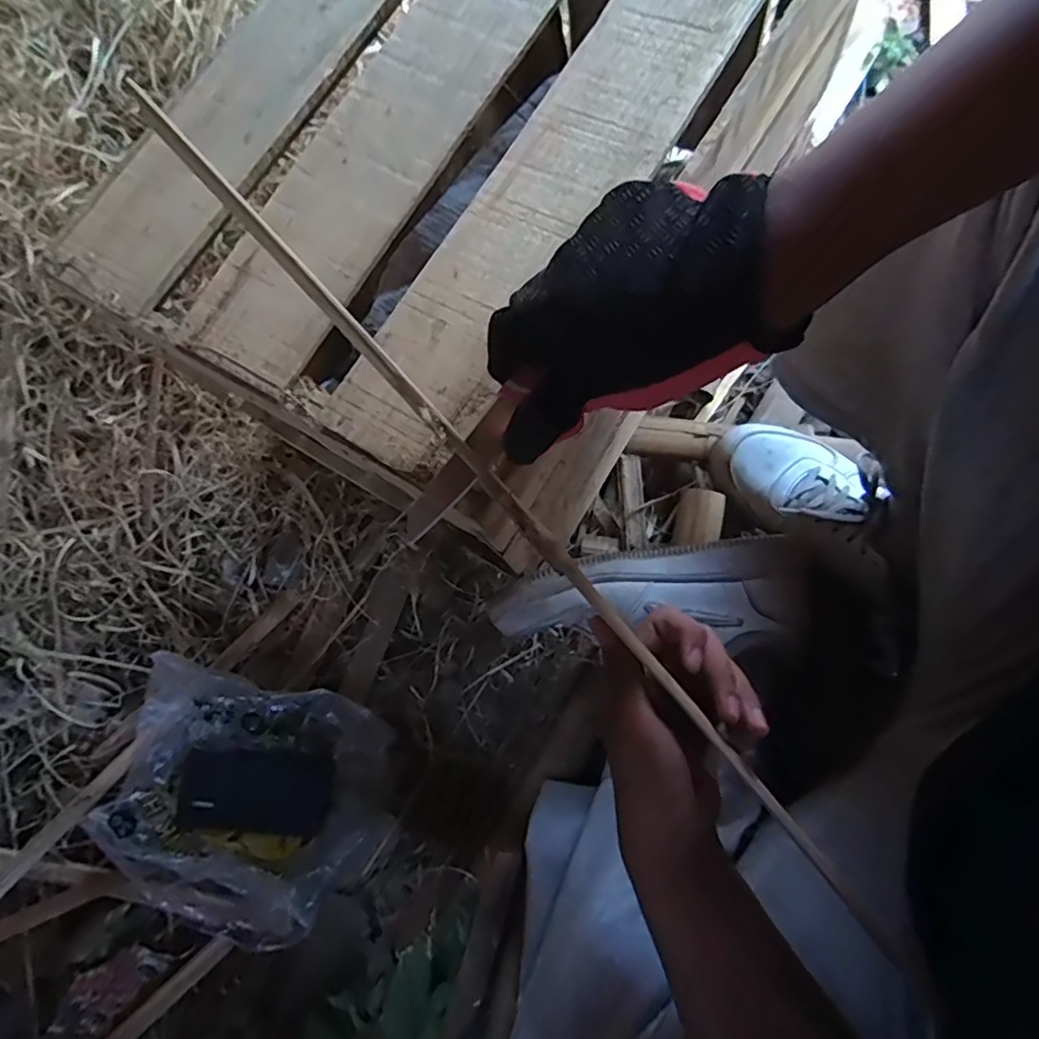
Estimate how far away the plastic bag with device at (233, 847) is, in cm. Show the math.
Opposite edges: (137, 725), (389, 833)
True size ≈ 29.3 cm
Apparent size = √((389 − 137)² + (833 − 725)²) = 274 px
Focal length ≈ 600 px
Depth = focal length × true size / apparent size = 600 × 29.3 / 274 = 64.2 cm
